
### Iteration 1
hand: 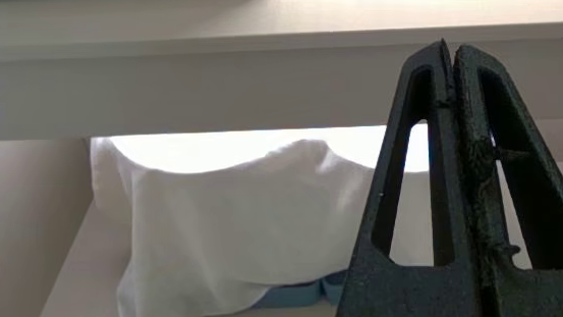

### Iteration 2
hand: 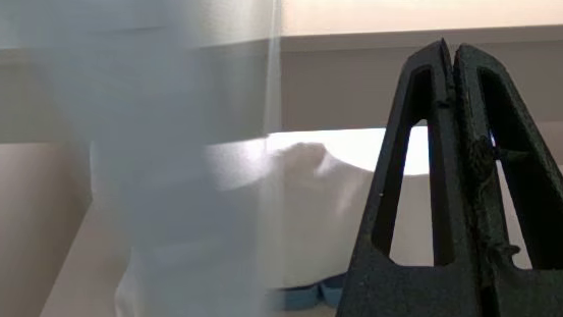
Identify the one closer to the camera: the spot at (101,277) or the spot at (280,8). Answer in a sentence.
The spot at (280,8) is nearer the lens.
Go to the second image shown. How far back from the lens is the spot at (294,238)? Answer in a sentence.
It's roughly 818 mm from the lens.
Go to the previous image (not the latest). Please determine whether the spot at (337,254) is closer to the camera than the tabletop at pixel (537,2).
nope
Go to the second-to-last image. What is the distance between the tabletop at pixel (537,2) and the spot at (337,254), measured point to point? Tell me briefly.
approx 425 mm
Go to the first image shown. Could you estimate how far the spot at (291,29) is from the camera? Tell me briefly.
Depth: 505 mm.
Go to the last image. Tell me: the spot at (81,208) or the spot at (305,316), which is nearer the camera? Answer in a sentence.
I'd say the spot at (305,316).
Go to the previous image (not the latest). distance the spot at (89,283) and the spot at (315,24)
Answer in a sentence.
I get 633 mm.
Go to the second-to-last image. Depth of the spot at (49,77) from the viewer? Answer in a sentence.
That's 556 mm.
